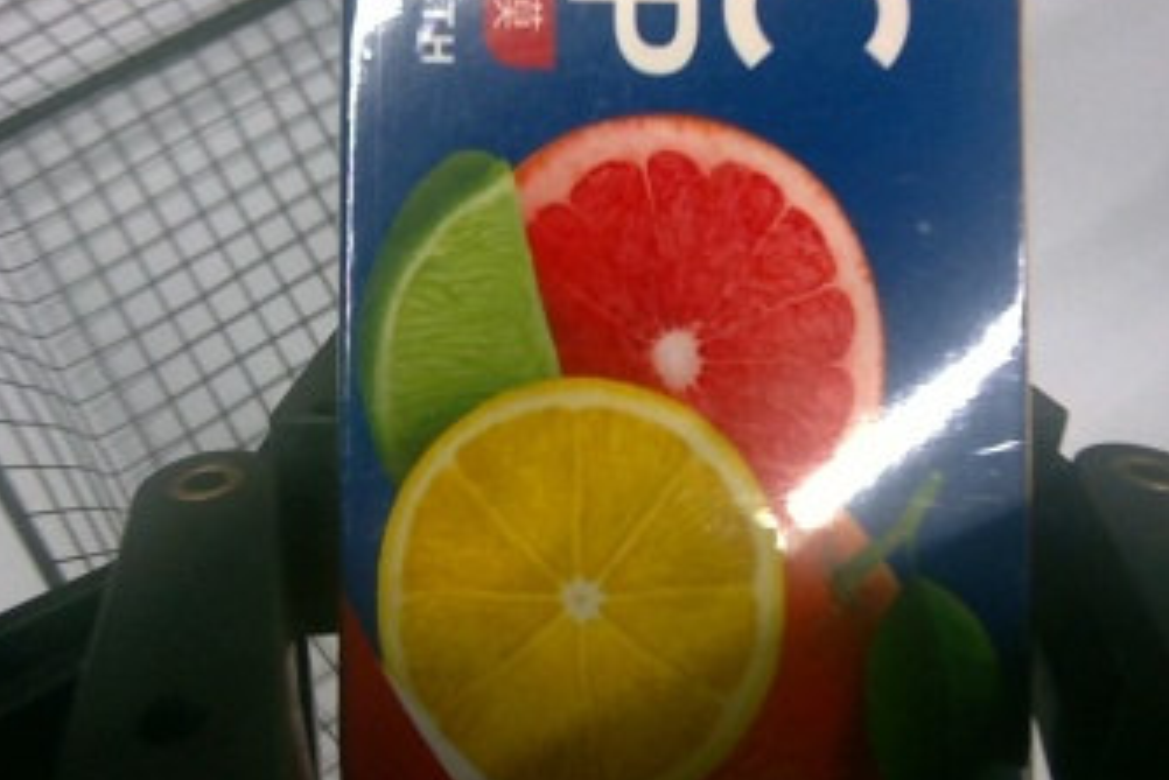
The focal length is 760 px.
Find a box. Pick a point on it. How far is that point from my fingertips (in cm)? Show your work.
Where the fingertips would meet: at (652, 381), depth: about 11.2 cm
Box: at (684, 348), depth: about 6.9 cm
Forward = object depth - fingertip depth = 6.9 - 11.2 = -4.3 cm
Right of the fingertips: about -0.1 cm
Down from the fingertips: about -0.4 cm
Straight-line distance = sqrt(forward^2 + right^2 + down^2) = sqrt((-4.3)^2 + (-0.1)^2 + (-0.4)^2) = 4.3 cm
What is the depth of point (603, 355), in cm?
6.9
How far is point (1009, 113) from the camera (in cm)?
7.0
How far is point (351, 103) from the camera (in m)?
0.07
